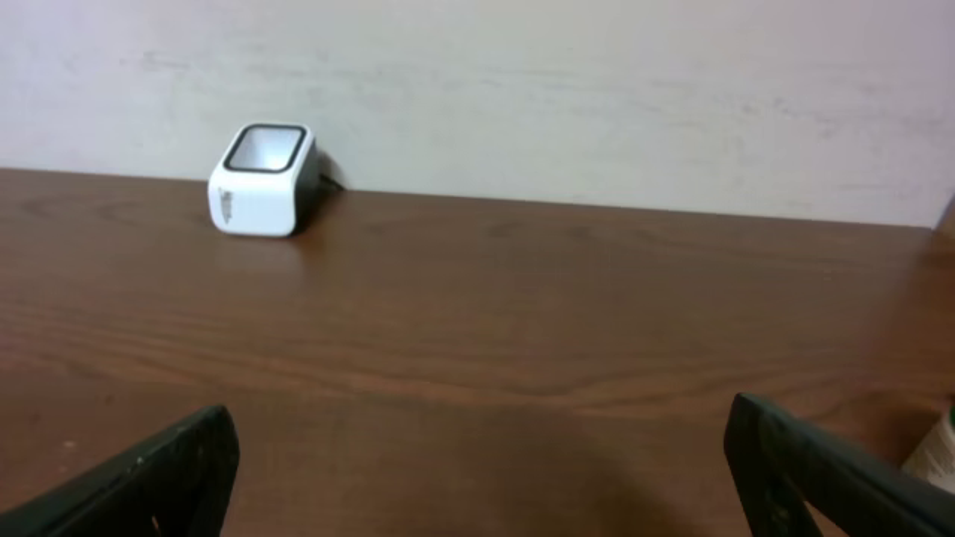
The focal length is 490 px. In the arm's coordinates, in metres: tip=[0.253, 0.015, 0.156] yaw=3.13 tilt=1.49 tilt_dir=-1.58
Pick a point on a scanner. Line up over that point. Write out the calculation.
Scanner: pixel (264, 178)
Going straight down, the gripper lands: below the picture
Offset right in the picture ≈ -0.203 m
Offset up in the picture ≈ 0.386 m
Picture right, in the arm's axes = (cos(yaw), sin(yaw)) = (cos(3.13), sin(3.13)) = (-1.000, 0.012)
Picture up, in the arm's axes = (-sin(yaw), cos(yaw)) = (-0.012, -1.000)
Move = offset right × picture right + offset up × picture up = -0.203 × (-1.000, 0.012) + 0.386 × (-0.012, -1.000) = (0.198, -0.388) m
Target = tip + move = (0.253, 0.015) + (0.198, -0.388) = (0.451, -0.373) m
Distance to move = √(0.198² + (-0.388)²) = 0.436 m
Lined up before the move (within 0.02 m)? 0.436 ≥ 0.02, so no
